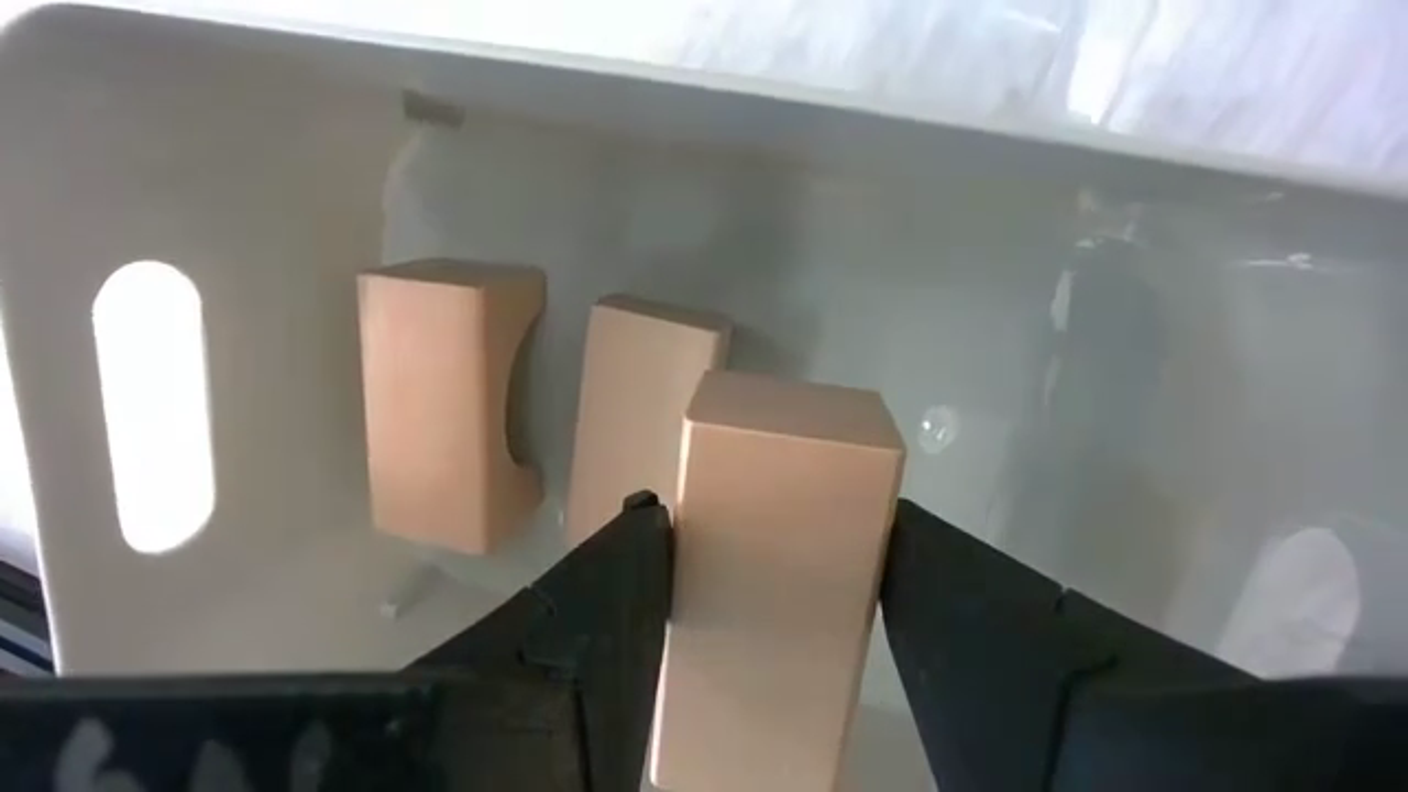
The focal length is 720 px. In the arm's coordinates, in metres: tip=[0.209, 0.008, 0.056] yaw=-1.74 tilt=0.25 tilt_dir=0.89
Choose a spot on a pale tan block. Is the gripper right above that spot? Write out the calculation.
Pale tan block: pixel (775, 471)
Spot straight below the gripper: (776, 526)
Offset right in the picture ~ 0.002 m
Offset up in the picture ~ 0.013 m
Picture right, in the arm's axes = (cos(yaw), sin(yaw)) = (cos(-1.74), sin(-1.74)) = (-0.168, -0.986)
Picture up, in the arm's axes = (-sin(yaw), cos(yaw)) = (0.986, -0.168)
Move = offset right * picture right + offset up * picture up = 0.002 * (-0.168, -0.986) + 0.013 * (0.986, -0.168) = (0.012, -0.004) m
Target = tip + move = (0.209, 0.008) + (0.012, -0.004) = (0.221, 0.004) m
Distance to move = sqrt(0.012**2 + (-0.004)**2) = 0.013 m
Lined up (within 0.02 m)? 0.013 < 0.02, so yes
